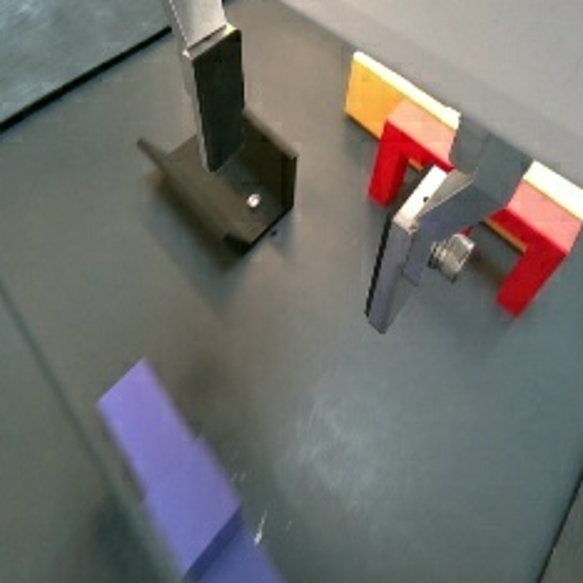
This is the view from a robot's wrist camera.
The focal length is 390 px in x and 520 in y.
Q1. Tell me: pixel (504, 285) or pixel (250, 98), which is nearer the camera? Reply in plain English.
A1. Pixel (504, 285) is closer to the camera.

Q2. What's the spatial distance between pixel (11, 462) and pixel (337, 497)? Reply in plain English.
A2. I get 0.204 meters.

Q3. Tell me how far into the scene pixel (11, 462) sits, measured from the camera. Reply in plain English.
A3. Close to 0.219 meters.

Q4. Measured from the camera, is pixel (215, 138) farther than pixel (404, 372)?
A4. No.

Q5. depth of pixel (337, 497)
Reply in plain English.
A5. It's about 0.264 meters away.

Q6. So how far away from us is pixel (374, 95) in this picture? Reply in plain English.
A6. Looks like 0.399 meters.

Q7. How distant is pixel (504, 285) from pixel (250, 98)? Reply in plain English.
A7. Roughly 0.298 meters in a straight line.

